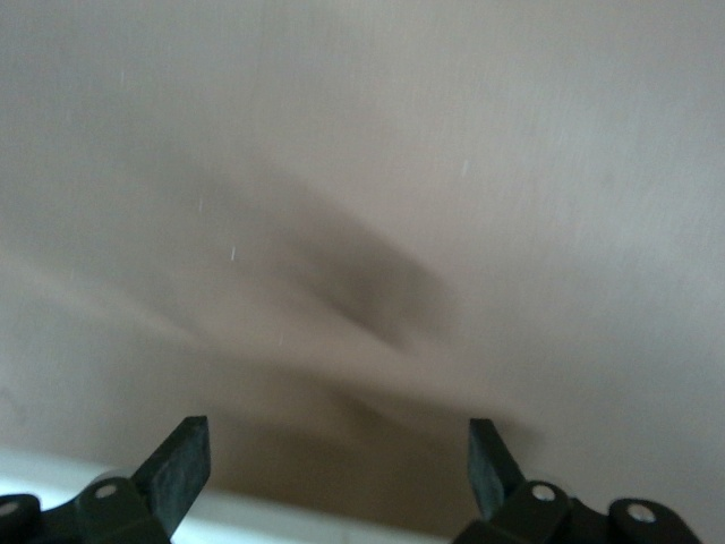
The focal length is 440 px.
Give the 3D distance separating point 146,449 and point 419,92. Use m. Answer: 0.239 m.
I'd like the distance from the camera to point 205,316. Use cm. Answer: 21.6 cm.
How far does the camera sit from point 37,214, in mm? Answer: 205 mm.
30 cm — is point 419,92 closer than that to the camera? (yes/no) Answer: Yes.
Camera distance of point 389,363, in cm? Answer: 21.5 cm.
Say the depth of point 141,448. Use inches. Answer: 9.9 in.
